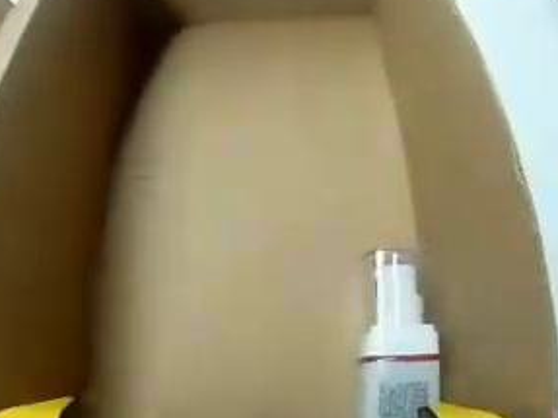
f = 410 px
| range to the point at 49,148 (inches) | 5.6 |
| less depth (the point at 508,158 vs the point at 111,403) | point at 508,158 |
| distant one of the point at 275,364, the point at 10,364 | point at 275,364 |
| the point at 325,405 depth (inches) | 5.7 |
| lens-to-point at 57,4 distance (inches) | 5.6 |
